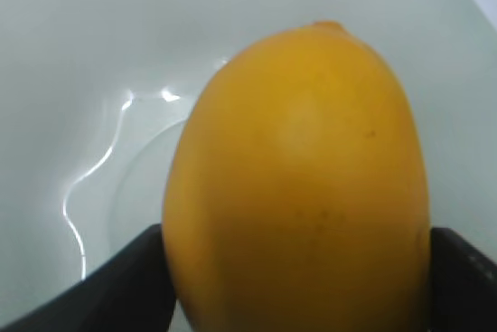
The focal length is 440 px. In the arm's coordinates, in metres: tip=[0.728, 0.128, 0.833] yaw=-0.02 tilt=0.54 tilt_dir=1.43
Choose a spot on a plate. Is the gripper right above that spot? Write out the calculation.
Plate: at (117, 28)
Going straight down, the gripper lands at: (297, 256)
Error right in the image ≈ -0.062 m
Error up in the image ≈ 0.075 m
Image right, in the arm's axes = (cos(yaw), sin(yaw)) = (cos(-0.02), sin(-0.02)) = (1.000, -0.020)
Image up, in the arm's axes = (-sin(yaw), cos(yaw)) = (0.020, 1.000)
Move = error right * image right + error up * image up = -0.062 * (1.000, -0.020) + 0.075 * (0.020, 1.000) = (-0.060, 0.076) m
Target = tip + move = (0.728, 0.128) + (-0.060, 0.076) = (0.668, 0.204) m
Distance to move = sqrt((-0.060)^2 + 0.076^2) = 0.097 m
Lined up (within 0.02 m)? 0.097 >= 0.02, so no
